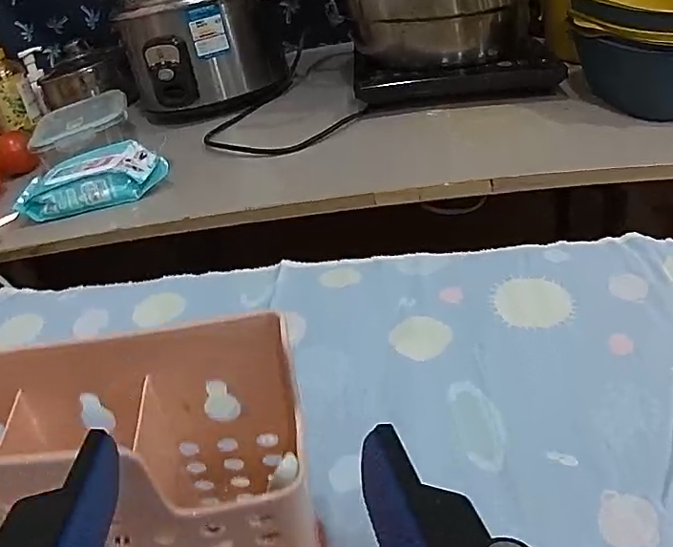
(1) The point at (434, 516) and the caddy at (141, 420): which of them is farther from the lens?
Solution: caddy at (141, 420)
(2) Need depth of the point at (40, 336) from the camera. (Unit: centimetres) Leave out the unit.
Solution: 48.2
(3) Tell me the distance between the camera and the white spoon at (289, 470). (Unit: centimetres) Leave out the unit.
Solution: 21.3
